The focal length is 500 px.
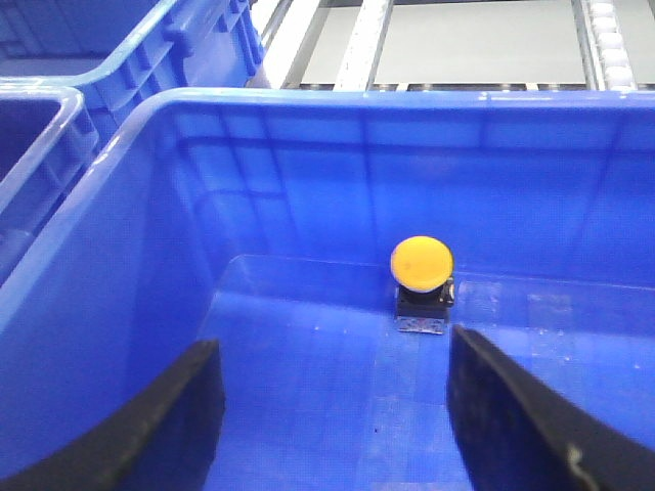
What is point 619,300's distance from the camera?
34.8 centimetres

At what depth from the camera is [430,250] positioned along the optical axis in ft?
1.007

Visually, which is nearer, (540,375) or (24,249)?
(24,249)

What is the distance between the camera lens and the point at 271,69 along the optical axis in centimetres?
60.3

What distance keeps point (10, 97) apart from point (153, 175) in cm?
11.8

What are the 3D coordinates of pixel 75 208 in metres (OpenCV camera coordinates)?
(-0.132, -0.014, 0.260)

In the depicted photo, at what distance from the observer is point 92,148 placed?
13.40 inches

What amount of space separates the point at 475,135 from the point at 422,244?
7.2 centimetres

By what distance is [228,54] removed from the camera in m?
0.537

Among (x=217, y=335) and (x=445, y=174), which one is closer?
(x=445, y=174)

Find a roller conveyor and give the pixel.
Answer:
[471, 40]

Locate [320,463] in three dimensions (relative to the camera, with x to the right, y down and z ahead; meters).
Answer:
(-0.006, 0.136, 0.300)

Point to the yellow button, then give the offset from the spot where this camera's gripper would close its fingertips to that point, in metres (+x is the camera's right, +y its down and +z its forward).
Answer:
(422, 262), offset (0.054, -0.015, 0.186)

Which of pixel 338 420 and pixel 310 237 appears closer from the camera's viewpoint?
pixel 338 420

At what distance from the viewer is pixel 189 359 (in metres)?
0.101

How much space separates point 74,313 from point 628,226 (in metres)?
0.320

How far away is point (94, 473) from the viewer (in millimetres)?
67

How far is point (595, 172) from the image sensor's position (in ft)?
0.933

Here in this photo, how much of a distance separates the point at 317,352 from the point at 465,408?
257mm
